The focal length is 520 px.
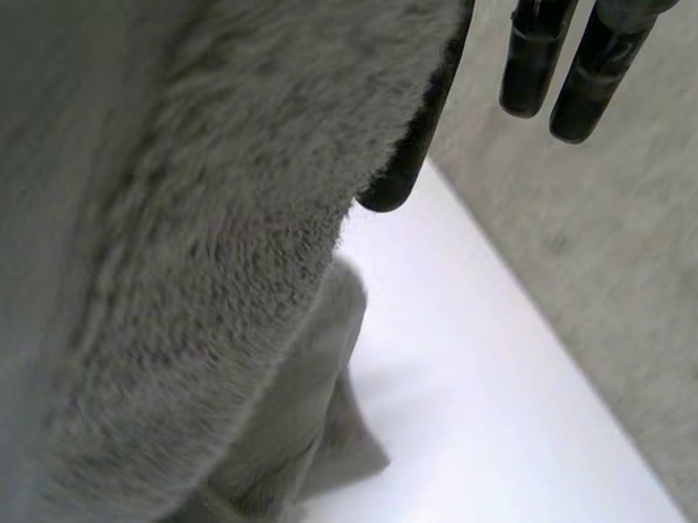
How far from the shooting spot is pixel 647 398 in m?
0.562

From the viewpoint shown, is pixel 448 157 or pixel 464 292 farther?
pixel 448 157

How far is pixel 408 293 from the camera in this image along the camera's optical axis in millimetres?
488

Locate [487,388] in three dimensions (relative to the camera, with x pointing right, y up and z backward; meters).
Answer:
(0.126, -0.115, -0.468)

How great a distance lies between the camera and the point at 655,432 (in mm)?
558

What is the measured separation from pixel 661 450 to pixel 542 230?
0.278m

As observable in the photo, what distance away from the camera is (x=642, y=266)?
0.563 metres

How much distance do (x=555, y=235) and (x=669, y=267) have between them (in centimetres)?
13.0

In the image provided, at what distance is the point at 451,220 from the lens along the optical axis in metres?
0.648

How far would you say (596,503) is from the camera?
0.451m

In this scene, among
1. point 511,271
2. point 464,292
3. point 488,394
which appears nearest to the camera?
point 488,394

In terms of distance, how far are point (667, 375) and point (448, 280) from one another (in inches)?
10.34

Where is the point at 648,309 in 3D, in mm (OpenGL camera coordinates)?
(333, -53, -559)

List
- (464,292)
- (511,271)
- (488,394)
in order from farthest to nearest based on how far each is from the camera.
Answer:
(511,271), (464,292), (488,394)

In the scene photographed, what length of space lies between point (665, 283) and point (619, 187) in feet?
0.388

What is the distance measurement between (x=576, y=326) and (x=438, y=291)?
0.686ft

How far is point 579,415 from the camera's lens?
0.533 metres

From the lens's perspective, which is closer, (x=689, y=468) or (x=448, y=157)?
(x=689, y=468)

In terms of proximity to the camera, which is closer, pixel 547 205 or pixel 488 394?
pixel 488 394

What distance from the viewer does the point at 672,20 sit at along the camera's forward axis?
0.539 metres

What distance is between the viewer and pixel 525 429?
0.461m

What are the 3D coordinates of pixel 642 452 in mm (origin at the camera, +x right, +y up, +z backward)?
(328, -214, -565)

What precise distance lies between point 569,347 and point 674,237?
0.566 ft
